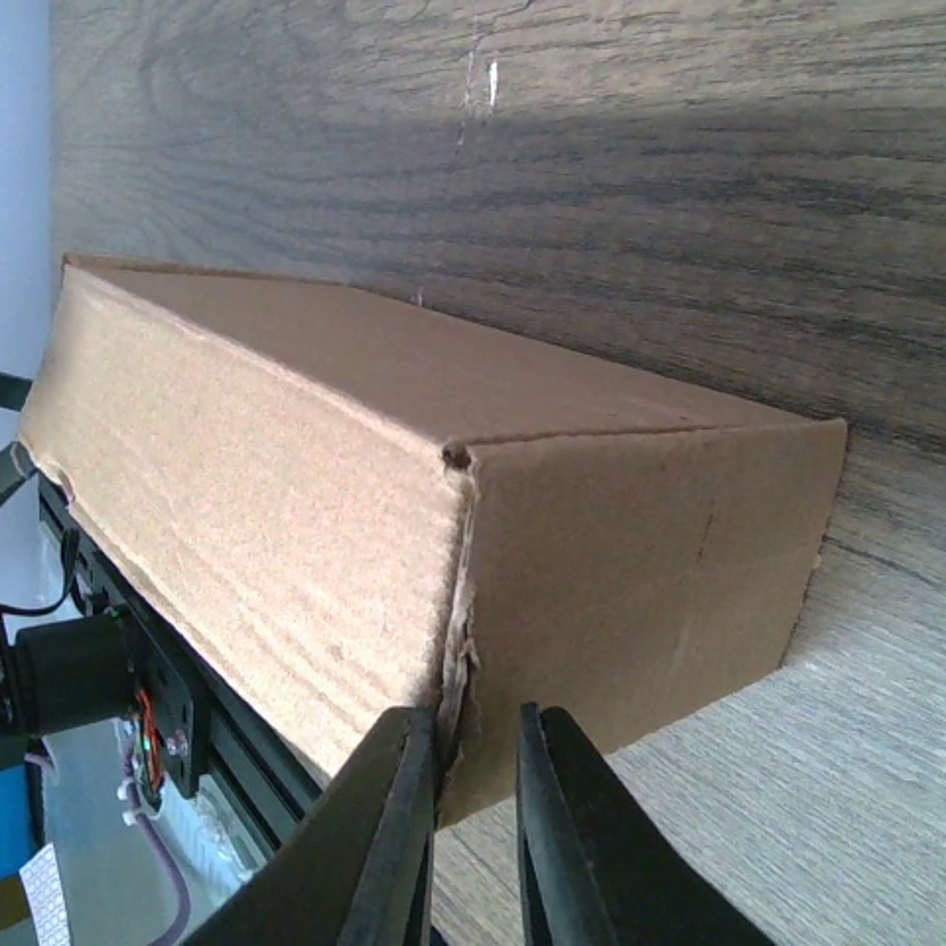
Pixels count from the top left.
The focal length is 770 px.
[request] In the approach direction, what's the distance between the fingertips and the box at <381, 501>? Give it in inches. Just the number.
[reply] 0.5
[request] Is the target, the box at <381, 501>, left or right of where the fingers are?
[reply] left
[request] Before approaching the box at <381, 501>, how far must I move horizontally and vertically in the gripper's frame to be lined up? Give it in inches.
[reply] 0.5 to the left / 1.1 up
